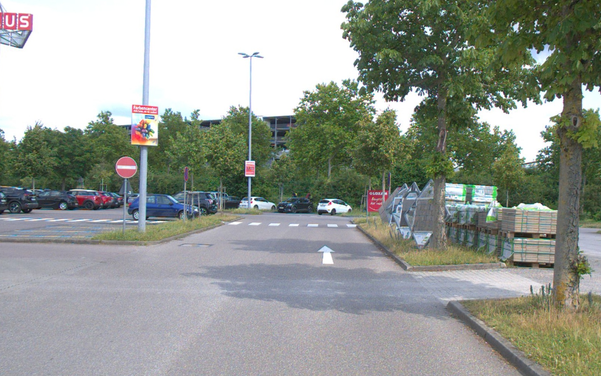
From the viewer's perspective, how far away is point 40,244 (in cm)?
1704

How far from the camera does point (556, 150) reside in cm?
5945

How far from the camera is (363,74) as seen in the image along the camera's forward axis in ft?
45.4

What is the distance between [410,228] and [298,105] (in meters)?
60.0

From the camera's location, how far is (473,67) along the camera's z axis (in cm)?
1196

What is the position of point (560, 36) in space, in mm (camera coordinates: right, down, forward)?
(2862, -1583, 6562)

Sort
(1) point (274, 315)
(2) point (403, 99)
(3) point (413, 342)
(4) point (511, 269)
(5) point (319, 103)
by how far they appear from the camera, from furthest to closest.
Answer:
(5) point (319, 103) → (2) point (403, 99) → (4) point (511, 269) → (1) point (274, 315) → (3) point (413, 342)

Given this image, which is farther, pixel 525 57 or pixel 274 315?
pixel 525 57

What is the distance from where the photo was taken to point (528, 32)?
730cm

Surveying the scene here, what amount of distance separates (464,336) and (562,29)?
11.0ft

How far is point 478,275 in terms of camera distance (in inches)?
451

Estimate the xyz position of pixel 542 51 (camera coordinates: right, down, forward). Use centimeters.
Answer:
(316, -169, 780)

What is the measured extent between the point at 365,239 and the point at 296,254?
567 cm

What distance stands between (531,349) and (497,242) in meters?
8.41

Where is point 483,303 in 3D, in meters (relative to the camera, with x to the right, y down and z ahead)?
(2.37, 1.43, 7.76)

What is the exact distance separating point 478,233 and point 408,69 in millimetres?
4681

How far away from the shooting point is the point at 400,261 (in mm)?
13851

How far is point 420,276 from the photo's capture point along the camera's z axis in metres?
11.5

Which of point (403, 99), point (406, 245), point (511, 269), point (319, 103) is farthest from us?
point (319, 103)

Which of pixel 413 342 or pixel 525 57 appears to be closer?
pixel 413 342

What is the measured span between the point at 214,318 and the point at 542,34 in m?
5.43

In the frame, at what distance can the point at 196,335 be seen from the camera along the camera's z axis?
22.0ft
